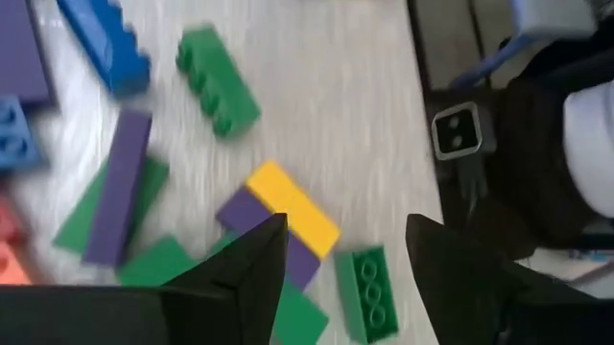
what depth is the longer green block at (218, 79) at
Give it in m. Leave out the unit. 0.190
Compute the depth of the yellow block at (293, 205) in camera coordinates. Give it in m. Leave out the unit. 0.212
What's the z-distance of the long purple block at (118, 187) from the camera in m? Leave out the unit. 0.148
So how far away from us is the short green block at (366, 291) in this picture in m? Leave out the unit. 0.219
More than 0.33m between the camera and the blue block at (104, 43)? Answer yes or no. No.
